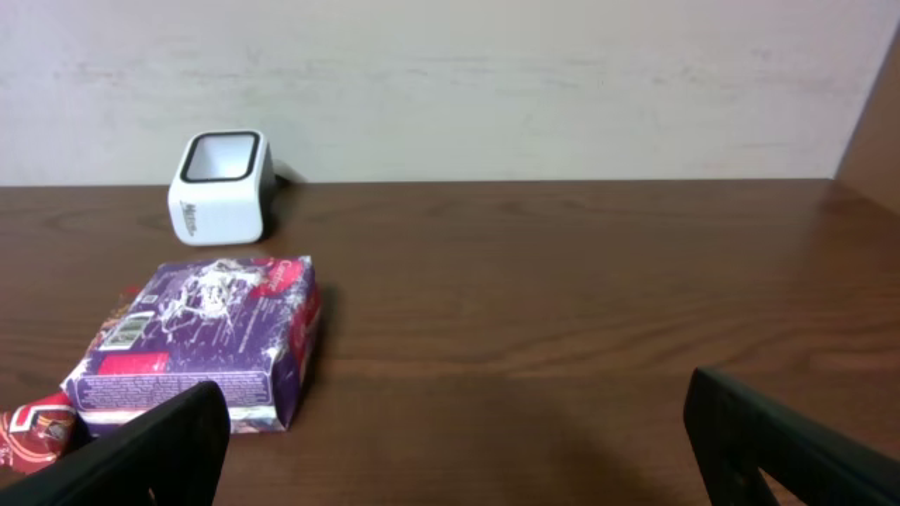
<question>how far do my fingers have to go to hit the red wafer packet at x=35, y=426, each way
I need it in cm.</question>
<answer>left: 22.1 cm, then down: 11.6 cm, then forward: 10.9 cm</answer>
